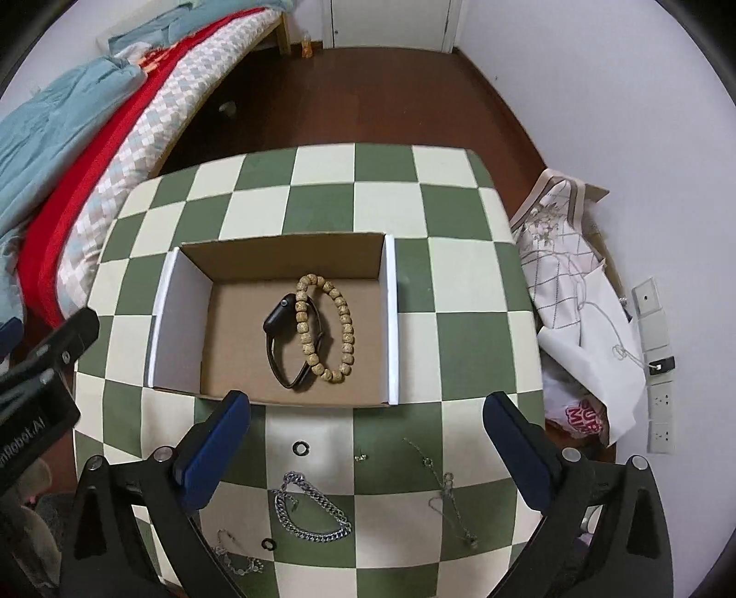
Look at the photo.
Of the spot at pixel (480,439) and the spot at pixel (428,207), which has the smaller depth? Answer in a sentence.
Answer:
Out of the spot at pixel (480,439) and the spot at pixel (428,207), closest to the camera is the spot at pixel (480,439).
What's the distance to the spot at pixel (541,306) from the camera position? Answer in a sentence.
Answer:
The distance between the lens and the spot at pixel (541,306) is 56.6 centimetres.
What's the depth of the spot at pixel (331,141) in this frame? Answer in a sentence.
Answer:
The spot at pixel (331,141) sits 95.0 centimetres from the camera.
Of the two, the spot at pixel (365,131) and the spot at pixel (577,270), which is closest to the camera? Answer in a sentence.
Answer:
Measured from the camera, the closer of the spot at pixel (365,131) and the spot at pixel (577,270) is the spot at pixel (577,270).
Calculate the distance from the spot at pixel (428,207) to the spot at pixel (550,105). Answer in a sentence.
Answer:
The Euclidean distance from the spot at pixel (428,207) to the spot at pixel (550,105) measures 101.5 centimetres.
